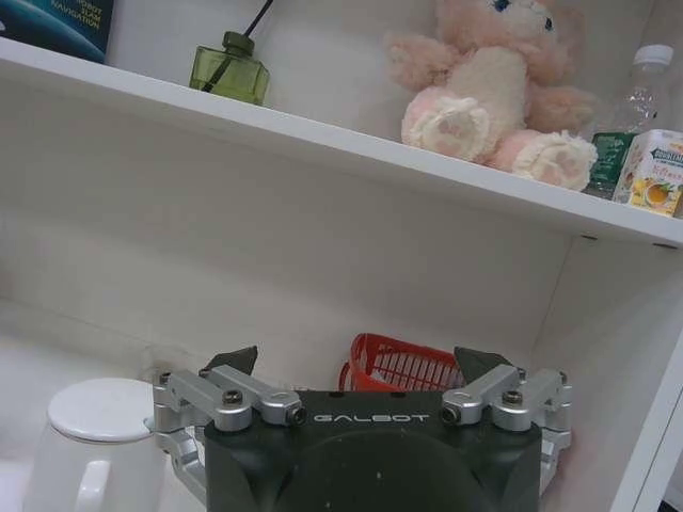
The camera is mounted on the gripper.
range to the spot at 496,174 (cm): 35
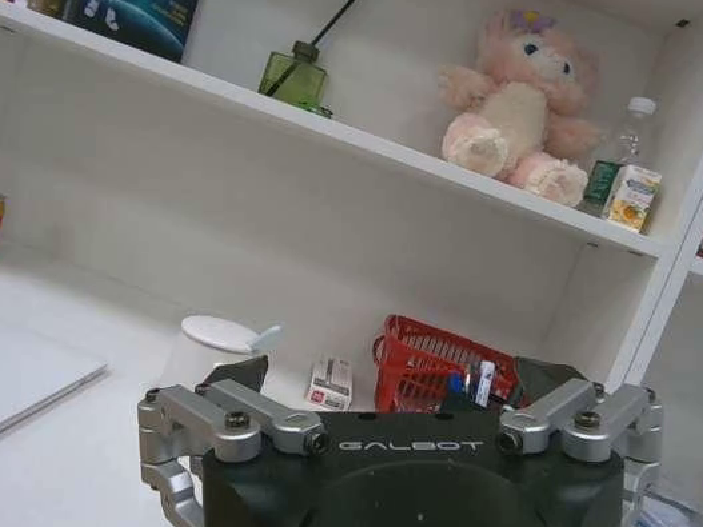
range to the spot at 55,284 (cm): 77
